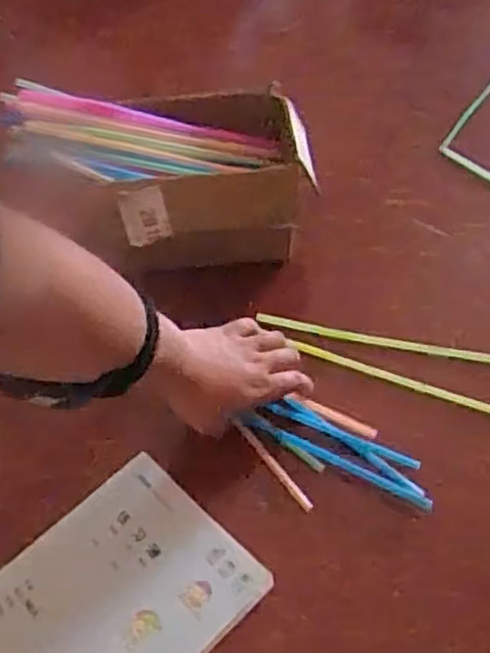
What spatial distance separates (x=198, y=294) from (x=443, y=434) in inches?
10.46

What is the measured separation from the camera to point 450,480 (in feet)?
1.990

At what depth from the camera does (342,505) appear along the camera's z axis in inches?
23.43

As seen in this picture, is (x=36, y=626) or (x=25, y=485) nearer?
(x=36, y=626)

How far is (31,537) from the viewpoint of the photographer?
0.573m

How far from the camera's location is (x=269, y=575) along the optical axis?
559 mm

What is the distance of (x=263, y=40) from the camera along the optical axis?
5.020ft

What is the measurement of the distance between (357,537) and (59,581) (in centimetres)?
23.3

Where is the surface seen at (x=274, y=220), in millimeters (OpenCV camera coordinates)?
(27, -97, 665)

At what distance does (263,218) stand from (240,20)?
993 millimetres

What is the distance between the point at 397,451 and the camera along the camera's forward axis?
616 mm

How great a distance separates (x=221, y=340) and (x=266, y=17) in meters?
1.097

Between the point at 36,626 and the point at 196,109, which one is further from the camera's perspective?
the point at 196,109

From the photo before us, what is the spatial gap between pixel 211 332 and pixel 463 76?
0.551 m

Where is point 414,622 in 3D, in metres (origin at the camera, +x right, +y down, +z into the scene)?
(0.123, 0.215, 0.541)

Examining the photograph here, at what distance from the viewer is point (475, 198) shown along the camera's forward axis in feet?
2.636

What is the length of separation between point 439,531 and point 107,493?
26.6 cm

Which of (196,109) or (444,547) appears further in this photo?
(196,109)

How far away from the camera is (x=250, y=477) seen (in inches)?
23.78

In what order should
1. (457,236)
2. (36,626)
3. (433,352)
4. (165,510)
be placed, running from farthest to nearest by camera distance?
(457,236) → (433,352) → (165,510) → (36,626)

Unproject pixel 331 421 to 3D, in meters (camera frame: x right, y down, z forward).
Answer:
(0.074, 0.081, 0.627)

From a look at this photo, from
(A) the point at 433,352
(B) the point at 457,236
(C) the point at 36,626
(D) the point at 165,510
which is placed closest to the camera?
(C) the point at 36,626

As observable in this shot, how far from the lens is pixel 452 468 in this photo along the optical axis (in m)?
0.612
